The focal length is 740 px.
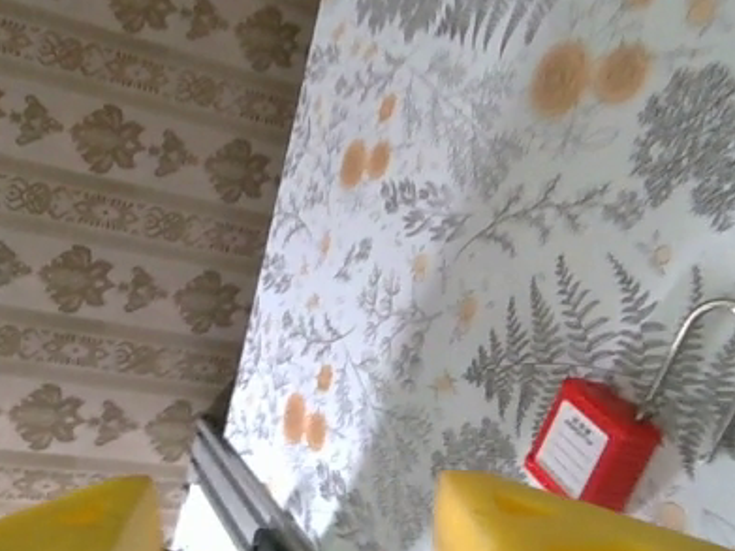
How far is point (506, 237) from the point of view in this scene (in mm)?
394

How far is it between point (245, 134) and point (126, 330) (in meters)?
0.235

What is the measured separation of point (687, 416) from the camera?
0.290m

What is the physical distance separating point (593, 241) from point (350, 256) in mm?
231

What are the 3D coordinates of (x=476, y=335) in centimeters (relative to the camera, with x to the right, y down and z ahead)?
(5.7, 3.2, 40.4)

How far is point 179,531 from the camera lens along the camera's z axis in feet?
2.557

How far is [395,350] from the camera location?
1.542ft

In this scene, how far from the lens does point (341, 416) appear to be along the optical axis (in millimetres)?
517

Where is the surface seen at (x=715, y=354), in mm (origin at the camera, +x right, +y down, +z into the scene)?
(126, 28, 284)

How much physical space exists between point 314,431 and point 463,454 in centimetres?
17.5

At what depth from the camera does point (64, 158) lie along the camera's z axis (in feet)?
2.215

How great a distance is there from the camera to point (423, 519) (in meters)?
0.417

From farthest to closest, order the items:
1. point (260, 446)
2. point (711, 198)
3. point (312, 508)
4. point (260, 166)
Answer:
point (260, 166) → point (260, 446) → point (312, 508) → point (711, 198)

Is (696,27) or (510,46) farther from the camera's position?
(510,46)

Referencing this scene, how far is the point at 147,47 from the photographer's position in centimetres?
69.3

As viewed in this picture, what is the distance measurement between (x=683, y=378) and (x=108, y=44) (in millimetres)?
592

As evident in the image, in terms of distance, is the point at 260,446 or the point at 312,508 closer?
the point at 312,508

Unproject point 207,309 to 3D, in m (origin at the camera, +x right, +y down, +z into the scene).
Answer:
(-0.169, 0.035, 0.766)

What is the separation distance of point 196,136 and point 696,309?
1.815 feet

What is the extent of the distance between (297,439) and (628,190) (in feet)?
1.098

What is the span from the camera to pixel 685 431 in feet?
0.948

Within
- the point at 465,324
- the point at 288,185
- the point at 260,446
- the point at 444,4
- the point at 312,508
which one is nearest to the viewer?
the point at 465,324

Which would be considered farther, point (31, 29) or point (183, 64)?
point (183, 64)
